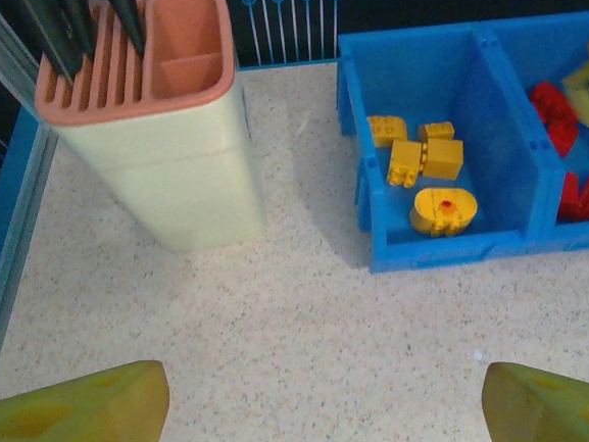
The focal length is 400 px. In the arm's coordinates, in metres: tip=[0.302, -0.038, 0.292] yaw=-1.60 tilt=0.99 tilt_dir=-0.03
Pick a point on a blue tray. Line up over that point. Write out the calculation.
Blue tray: at (468, 75)
Going straight down, the gripper lands at: (323, 439)
Error right in the image ≈ 0.155 m
Error up in the image ≈ 0.347 m
Image right, in the arm's axes = (cos(yaw), sin(yaw)) = (cos(-1.60), sin(-1.60)) = (-0.029, -1.000)
Image up, in the arm's axes = (-sin(yaw), cos(yaw)) = (1.000, -0.029)
Move = error right × image right + error up × image up = 0.155 × (-0.029, -1.000) + 0.347 × (1.000, -0.029) = (0.343, -0.165) m
Target = tip + move = (0.302, -0.038) + (0.343, -0.165) = (0.645, -0.203) m
Length of the move = √(0.343² + (-0.165)²) = 0.381 m
Lined up before the move (within 0.02 m)? 0.381 ≥ 0.02, so no
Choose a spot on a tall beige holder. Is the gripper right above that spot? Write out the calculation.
Tall beige holder: at (157, 125)
Going straight down, the gripper lands at: (323, 439)
Error right in the image ≈ -0.109 m
Error up in the image ≈ 0.175 m
Image right, in the arm's axes = (cos(yaw), sin(yaw)) = (cos(-1.60), sin(-1.60)) = (-0.029, -1.000)
Image up, in the arm's axes = (-sin(yaw), cos(yaw)) = (1.000, -0.029)
Move = error right × image right + error up × image up = -0.109 × (-0.029, -1.000) + 0.175 × (1.000, -0.029) = (0.178, 0.104) m
Target = tip + move = (0.302, -0.038) + (0.178, 0.104) = (0.480, 0.066) m
Length of the move = √(0.178² + 0.104²) = 0.206 m
Lined up (within 0.02 m)? 0.206 ≥ 0.02, so no
